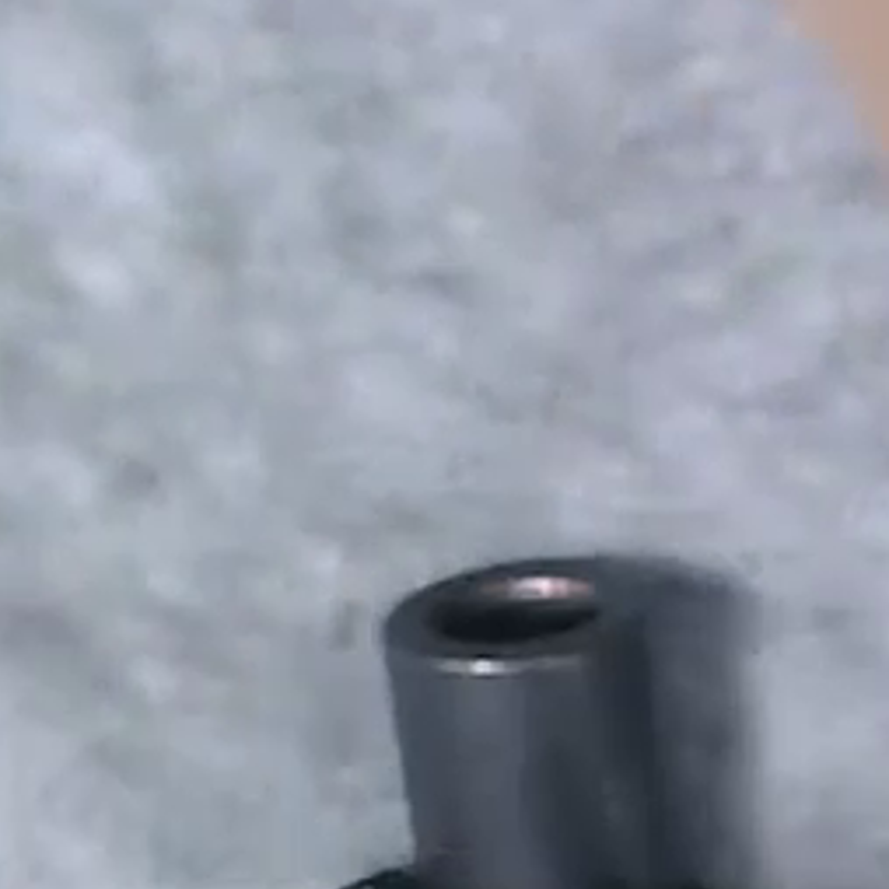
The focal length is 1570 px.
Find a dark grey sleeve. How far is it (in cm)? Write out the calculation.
Pixel: (526, 810)
Edge pixels: (419, 849), (676, 822)
Span in pixels = √((676 − 419)² + (849 − 822)²) = 258 px
Actual span ≈ 1.8 cm
Distance = focal length × actual span / span in pixels = 1570 × 1.8 / 258 = 11.0 cm
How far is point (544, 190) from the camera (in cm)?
10.1
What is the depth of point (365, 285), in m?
0.10
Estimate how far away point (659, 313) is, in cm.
10.4
